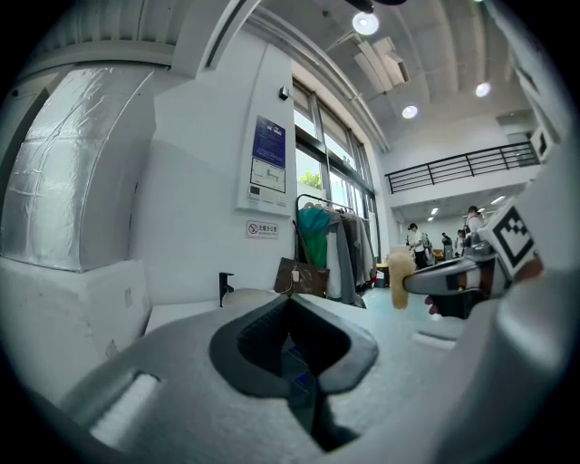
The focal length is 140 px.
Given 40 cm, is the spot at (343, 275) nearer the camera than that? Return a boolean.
False
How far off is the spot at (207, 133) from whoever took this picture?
70.8 cm
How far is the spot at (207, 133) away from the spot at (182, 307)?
102.7 cm
